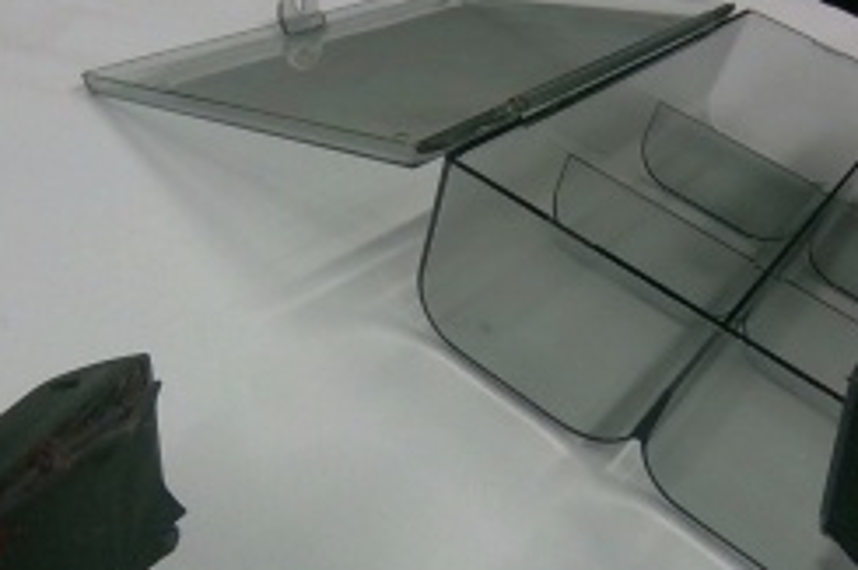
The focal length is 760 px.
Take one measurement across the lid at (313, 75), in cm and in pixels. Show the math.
True size ≈ 15.6 cm
Endpoints: (89, 81), (632, 68)
Size in pixels = √((632 - 89)² + (81 - 68)²) = 543 px
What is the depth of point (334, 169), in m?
0.221
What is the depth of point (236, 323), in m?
0.171
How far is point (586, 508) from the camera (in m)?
0.156
